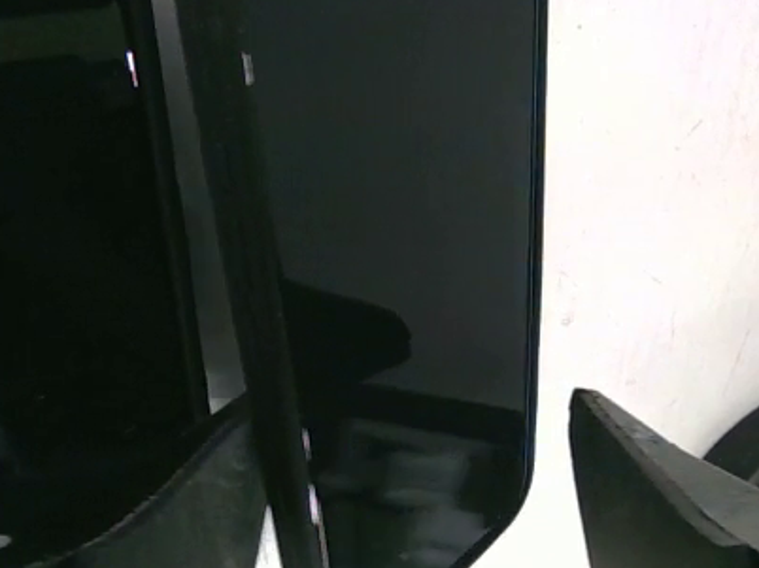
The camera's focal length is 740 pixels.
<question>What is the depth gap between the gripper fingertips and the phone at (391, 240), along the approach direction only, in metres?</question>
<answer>Roughly 0.016 m</answer>
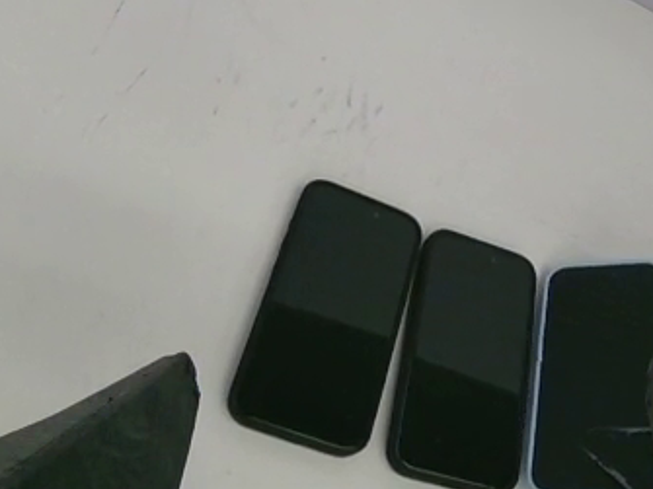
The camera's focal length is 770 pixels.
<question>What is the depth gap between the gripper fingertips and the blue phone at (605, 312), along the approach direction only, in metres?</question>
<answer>Roughly 0.194 m</answer>
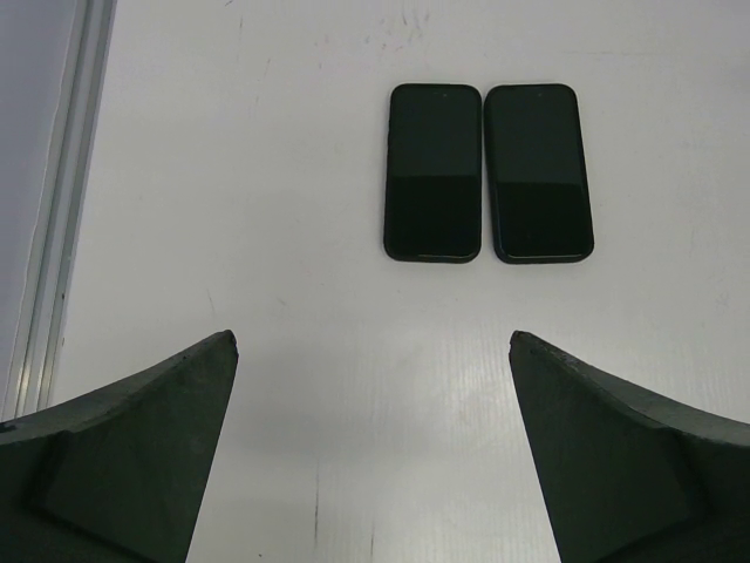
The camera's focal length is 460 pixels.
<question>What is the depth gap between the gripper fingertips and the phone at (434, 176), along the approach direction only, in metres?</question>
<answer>Roughly 0.219 m</answer>
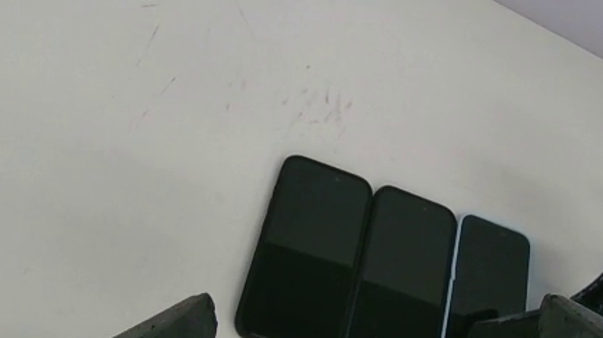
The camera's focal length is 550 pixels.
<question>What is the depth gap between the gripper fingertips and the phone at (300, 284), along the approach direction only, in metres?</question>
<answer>Roughly 0.146 m</answer>
